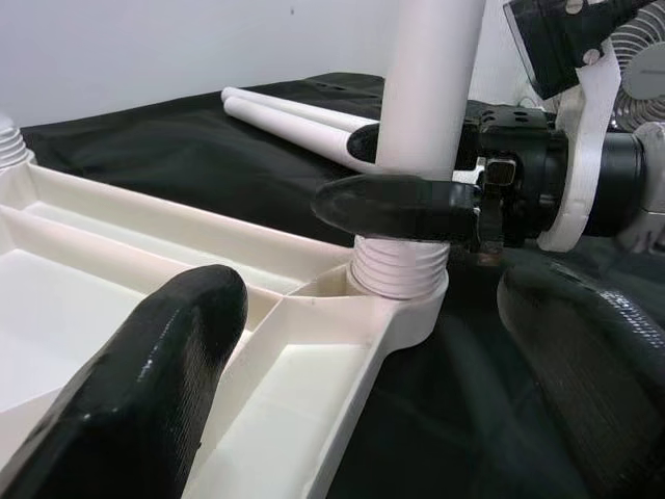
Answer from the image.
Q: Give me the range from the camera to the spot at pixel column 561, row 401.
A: The spot at pixel column 561, row 401 sits about 3 in away.
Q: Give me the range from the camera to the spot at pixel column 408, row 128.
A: The spot at pixel column 408, row 128 sits about 7 in away.
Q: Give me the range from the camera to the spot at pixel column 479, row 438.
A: The spot at pixel column 479, row 438 sits about 7 in away.
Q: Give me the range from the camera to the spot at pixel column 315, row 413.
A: The spot at pixel column 315, row 413 sits about 7 in away.
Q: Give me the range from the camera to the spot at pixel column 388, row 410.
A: The spot at pixel column 388, row 410 sits about 8 in away.
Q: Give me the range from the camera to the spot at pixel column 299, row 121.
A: The spot at pixel column 299, row 121 sits about 17 in away.
